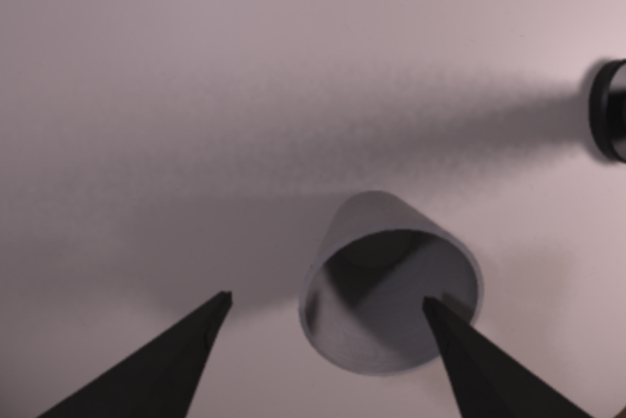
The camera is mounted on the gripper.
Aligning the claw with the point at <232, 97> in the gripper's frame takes 7 centimeters to the left and 9 centimeters up.
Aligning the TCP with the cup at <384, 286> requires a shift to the right.
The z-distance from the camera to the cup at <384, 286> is 22 centimeters.
